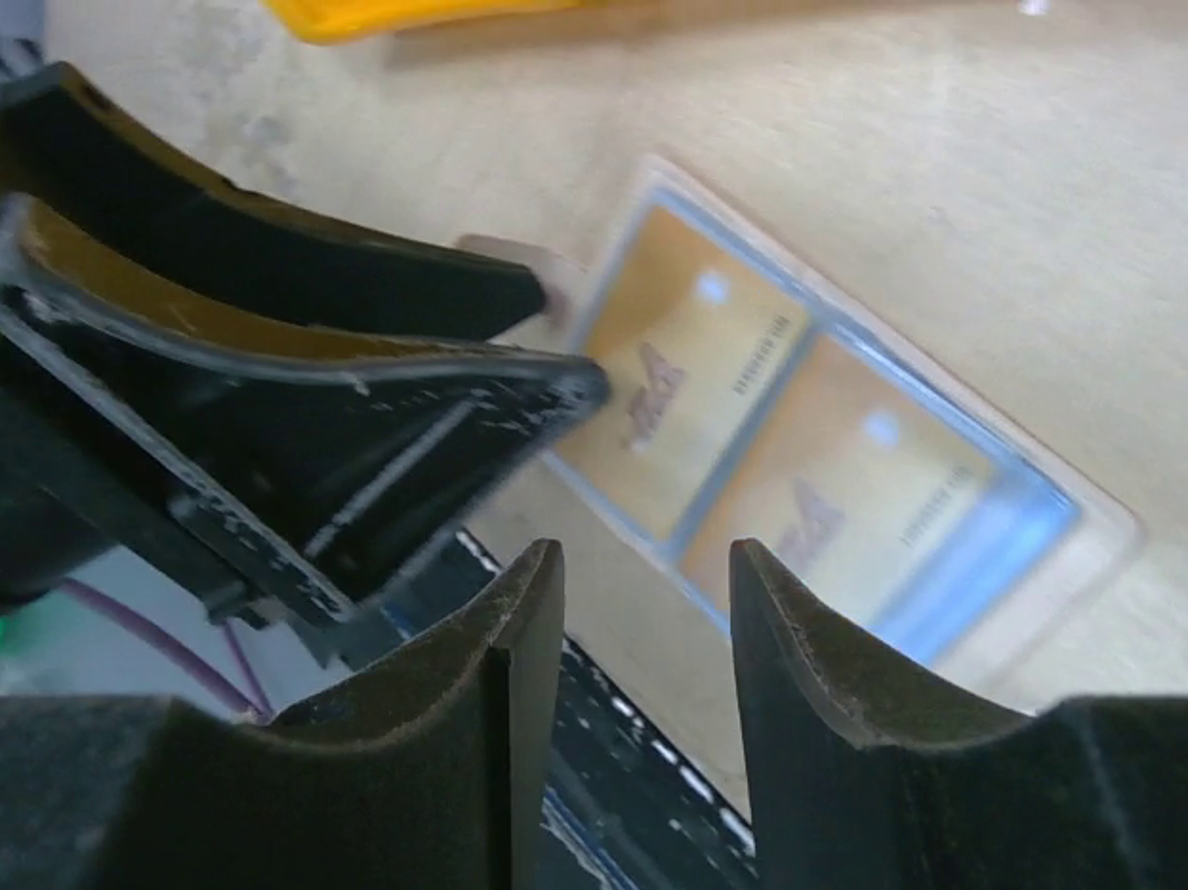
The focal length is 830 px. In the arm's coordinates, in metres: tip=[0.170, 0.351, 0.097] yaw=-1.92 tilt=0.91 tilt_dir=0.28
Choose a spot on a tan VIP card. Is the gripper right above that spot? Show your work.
Tan VIP card: at (696, 328)
Where the gripper would land: (846, 475)
Offset right in the picture ≈ -0.048 m
Offset up in the picture ≈ 0.037 m
Picture right, in the arm's axes = (cos(yaw), sin(yaw)) = (cos(-1.92), sin(-1.92)) = (-0.342, -0.940)
Picture up, in the arm's axes = (-sin(yaw), cos(yaw)) = (0.940, -0.342)
Move = offset right × picture right + offset up × picture up = -0.048 × (-0.342, -0.940) + 0.037 × (0.940, -0.342) = (0.051, 0.032) m
Goal = tip + move = (0.170, 0.351) + (0.051, 0.032) = (0.221, 0.383) m
Length of the move = √(0.051² + 0.032²) = 0.060 m
Lined up (within 0.02 m)? 0.060 ≥ 0.02, so no
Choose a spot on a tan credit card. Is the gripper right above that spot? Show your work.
Tan credit card: at (860, 481)
Where the gripper would land: (846, 475)
Offset right in the picture ≈ 0.004 m
Offset up in the picture ≈ -0.001 m
Picture right, in the arm's axes = (cos(yaw), sin(yaw)) = (cos(-1.92), sin(-1.92)) = (-0.342, -0.940)
Picture up, in the arm's axes = (-sin(yaw), cos(yaw)) = (0.940, -0.342)
Move = offset right × picture right + offset up × picture up = 0.004 × (-0.342, -0.940) + (-0.001) × (0.940, -0.342) = (-0.002, -0.003) m
Goal = tip + move = (0.170, 0.351) + (-0.002, -0.003) = (0.168, 0.348) m
Length of the move = √((-0.002)² + (-0.003)²) = 0.004 m
Lined up (within 0.02 m)? 0.004 < 0.02, so yes
